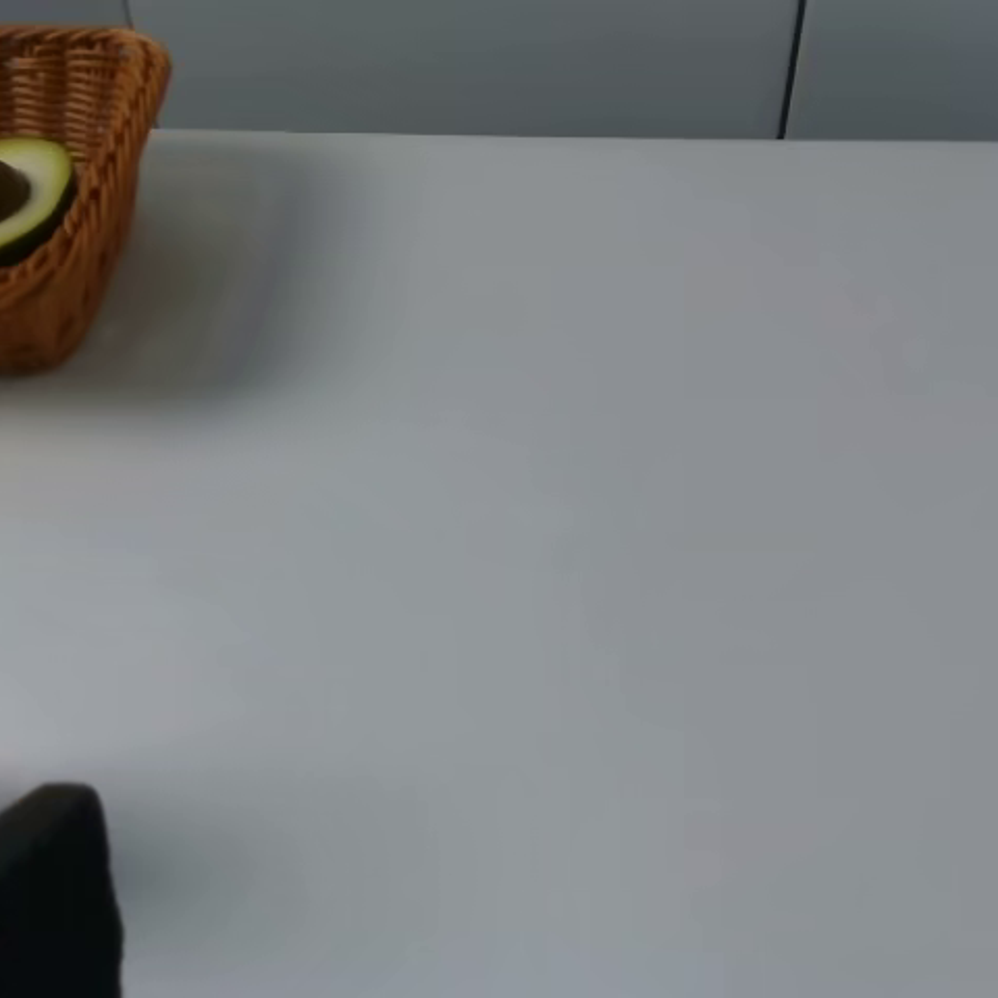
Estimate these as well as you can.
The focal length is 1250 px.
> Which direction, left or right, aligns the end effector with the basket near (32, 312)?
left
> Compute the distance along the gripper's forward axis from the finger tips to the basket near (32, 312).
37.8 cm
